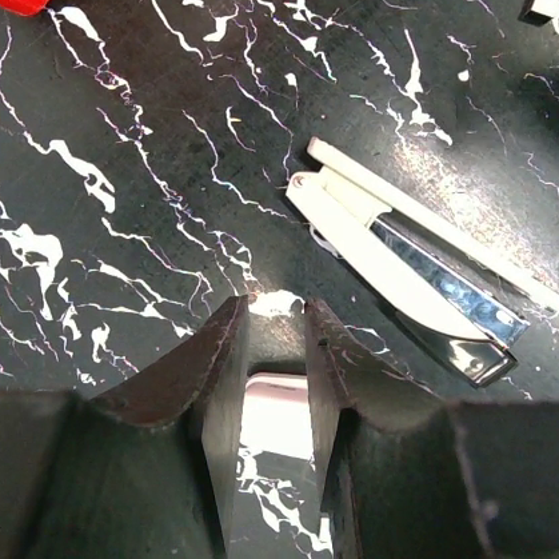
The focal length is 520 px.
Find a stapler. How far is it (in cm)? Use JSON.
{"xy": [354, 208], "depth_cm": 25.6}
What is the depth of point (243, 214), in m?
0.287
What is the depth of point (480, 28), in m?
0.269
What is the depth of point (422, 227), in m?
0.278
